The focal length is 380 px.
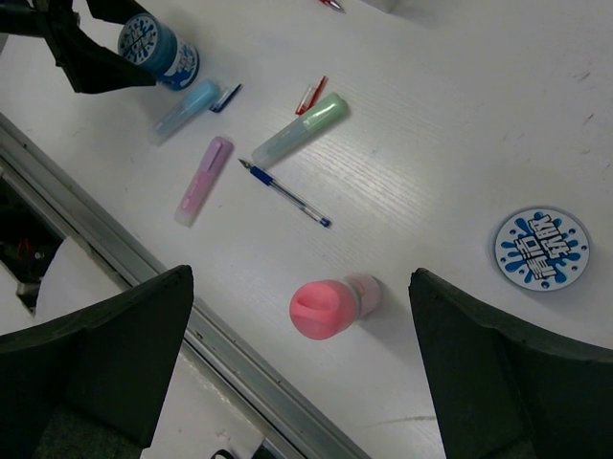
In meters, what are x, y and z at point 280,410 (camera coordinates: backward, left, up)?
(-0.411, 0.038, -0.203)

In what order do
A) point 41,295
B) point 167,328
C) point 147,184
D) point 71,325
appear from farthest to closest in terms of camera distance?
point 41,295 > point 147,184 > point 167,328 > point 71,325

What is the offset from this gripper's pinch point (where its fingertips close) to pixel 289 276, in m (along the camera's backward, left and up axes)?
(-0.264, 0.022, -0.036)

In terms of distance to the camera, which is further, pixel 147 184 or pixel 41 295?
pixel 41 295

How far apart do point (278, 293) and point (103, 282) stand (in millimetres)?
268

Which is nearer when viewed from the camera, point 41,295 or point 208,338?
point 208,338

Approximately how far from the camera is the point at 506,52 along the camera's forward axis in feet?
1.123

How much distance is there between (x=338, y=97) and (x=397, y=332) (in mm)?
245

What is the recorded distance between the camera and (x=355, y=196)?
390mm

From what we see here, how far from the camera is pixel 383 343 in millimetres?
370

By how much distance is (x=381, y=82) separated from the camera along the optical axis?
0.386m

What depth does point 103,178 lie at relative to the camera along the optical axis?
1.762 feet

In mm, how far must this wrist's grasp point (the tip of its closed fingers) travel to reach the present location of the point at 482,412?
82

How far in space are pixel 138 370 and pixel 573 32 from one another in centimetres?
40.8

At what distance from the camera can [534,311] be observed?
0.321 m

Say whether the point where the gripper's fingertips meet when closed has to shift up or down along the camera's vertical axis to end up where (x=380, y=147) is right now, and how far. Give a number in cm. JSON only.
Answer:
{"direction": "up", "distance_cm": 10.0}

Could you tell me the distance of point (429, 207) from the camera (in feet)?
1.184

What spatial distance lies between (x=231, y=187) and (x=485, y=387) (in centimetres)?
40.1

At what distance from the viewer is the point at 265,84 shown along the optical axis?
440 millimetres

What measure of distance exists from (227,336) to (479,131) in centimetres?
34.9

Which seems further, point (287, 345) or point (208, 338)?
point (208, 338)

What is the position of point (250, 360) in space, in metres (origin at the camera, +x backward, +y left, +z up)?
(-0.428, 0.074, -0.153)

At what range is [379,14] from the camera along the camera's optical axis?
15.40 inches

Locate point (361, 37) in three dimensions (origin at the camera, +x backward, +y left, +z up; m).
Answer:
(-0.397, -0.050, 0.201)

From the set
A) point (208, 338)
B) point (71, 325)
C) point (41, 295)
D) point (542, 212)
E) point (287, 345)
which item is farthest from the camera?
point (41, 295)

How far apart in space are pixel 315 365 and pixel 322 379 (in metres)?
0.015

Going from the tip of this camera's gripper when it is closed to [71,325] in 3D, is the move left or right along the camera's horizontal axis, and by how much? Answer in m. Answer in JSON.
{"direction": "left", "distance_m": 0.051}
